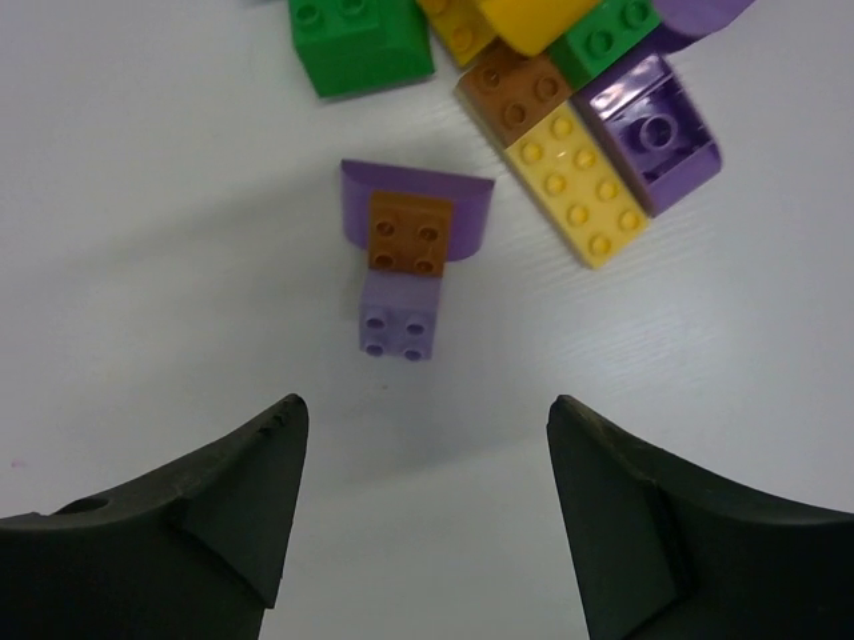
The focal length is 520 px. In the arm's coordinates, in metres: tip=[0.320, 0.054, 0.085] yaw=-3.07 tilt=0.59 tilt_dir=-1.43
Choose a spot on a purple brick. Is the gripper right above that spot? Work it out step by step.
Purple brick: pixel (398, 307)
Spot straight below the gripper: (430, 341)
Gap right in the picture ≈ -0.012 m
Gap up in the picture ≈ 0.016 m
Picture right, in the arm's axes = (cos(yaw), sin(yaw)) = (cos(-3.07), sin(-3.07)) = (-0.997, -0.072)
Picture up, in the arm's axes = (-sin(yaw), cos(yaw)) = (0.072, -0.997)
Move = gap right × picture right + gap up × picture up = -0.012 × (-0.997, -0.072) + 0.016 × (0.072, -0.997) = (0.013, -0.015) m
Goal = tip + move = (0.320, 0.054) + (0.013, -0.015) = (0.333, 0.039) m
Length of the move = √(0.013² + (-0.015)²) = 0.01985 m
Lined up (within 0.02 m)? 0.01985 < 0.02, so yes
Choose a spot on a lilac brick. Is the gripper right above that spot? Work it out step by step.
Lilac brick: pixel (642, 114)
Spot straight below the gripper: (430, 341)
Gap right in the picture ≈ 0.081 m
Gap up in the picture ≈ 0.087 m
Picture right, in the arm's axes = (cos(yaw), sin(yaw)) = (cos(-3.07), sin(-3.07)) = (-0.997, -0.072)
Picture up, in the arm's axes = (-sin(yaw), cos(yaw)) = (0.072, -0.997)
Move = gap right × picture right + gap up × picture up = 0.081 × (-0.997, -0.072) + 0.087 × (0.072, -0.997) = (-0.074, -0.093) m
Goal = tip + move = (0.320, 0.054) + (-0.074, -0.093) = (0.246, -0.039) m
Length of the move = √((-0.074)² + (-0.093)²) = 0.119 m
Lined up (within 0.02 m)? 0.119 ≥ 0.02, so no
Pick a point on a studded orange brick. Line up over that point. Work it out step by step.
Studded orange brick: pixel (410, 226)
Spot straight below the gripper: (430, 341)
Gap right in the picture ≈ -0.007 m
Gap up in the picture ≈ 0.047 m
Picture right, in the arm's axes = (cos(yaw), sin(yaw)) = (cos(-3.07), sin(-3.07)) = (-0.997, -0.072)
Picture up, in the arm's axes = (-sin(yaw), cos(yaw)) = (0.072, -0.997)
Move = gap right × picture right + gap up × picture up = -0.007 × (-0.997, -0.072) + 0.047 × (0.072, -0.997) = (0.010, -0.046) m
Goal = tip + move = (0.320, 0.054) + (0.010, -0.046) = (0.330, 0.008) m
Length of the move = √(0.010² + (-0.046)²) = 0.047 m
Lined up already (within 0.02 m)? 0.047 ≥ 0.02, so no
